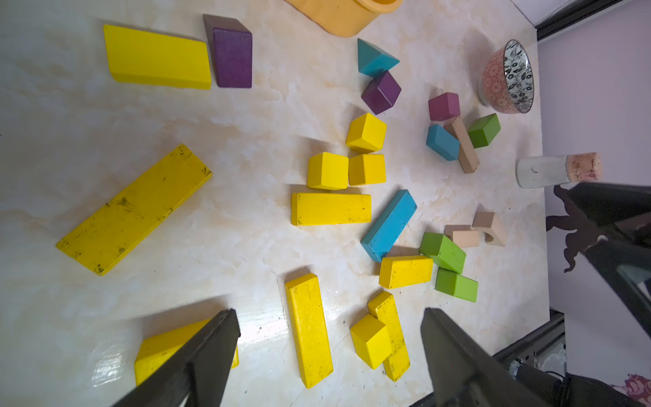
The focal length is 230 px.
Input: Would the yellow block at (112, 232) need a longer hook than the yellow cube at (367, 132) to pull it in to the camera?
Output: No.
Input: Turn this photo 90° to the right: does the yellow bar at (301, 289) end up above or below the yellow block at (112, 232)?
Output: Below.
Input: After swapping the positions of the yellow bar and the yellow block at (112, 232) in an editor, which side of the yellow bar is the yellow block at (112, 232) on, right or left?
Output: Right.
